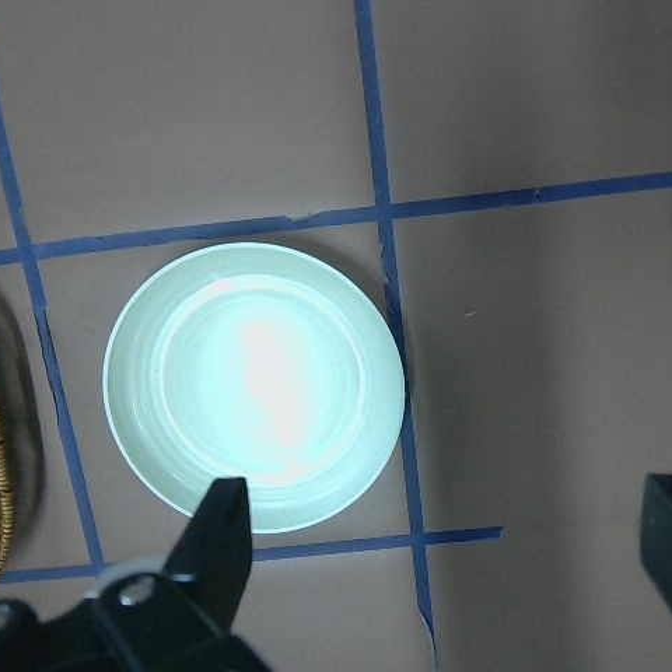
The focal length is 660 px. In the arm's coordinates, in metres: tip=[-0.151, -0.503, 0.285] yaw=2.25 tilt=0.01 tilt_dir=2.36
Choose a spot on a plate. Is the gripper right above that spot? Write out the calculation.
Plate: at (254, 364)
Spot straight below the gripper: (418, 305)
Offset right in the picture ≈ -0.112 m
Offset up in the picture ≈ -0.038 m
Picture right, in the arm's axes = (cos(yaw), sin(yaw)) = (cos(2.25), sin(2.25)) = (-0.628, 0.778)
Picture up, in the arm's axes = (-sin(yaw), cos(yaw)) = (-0.778, -0.628)
Move = offset right × picture right + offset up × picture up = -0.112 × (-0.628, 0.778) + (-0.038) × (-0.778, -0.628) = (0.100, -0.063) m
Target = tip + move = (-0.151, -0.503) + (0.100, -0.063) = (-0.051, -0.566) m
Distance to move = √(0.100² + (-0.063)²) = 0.118 m
Lined up (within 0.02 m)? 0.118 ≥ 0.02, so no
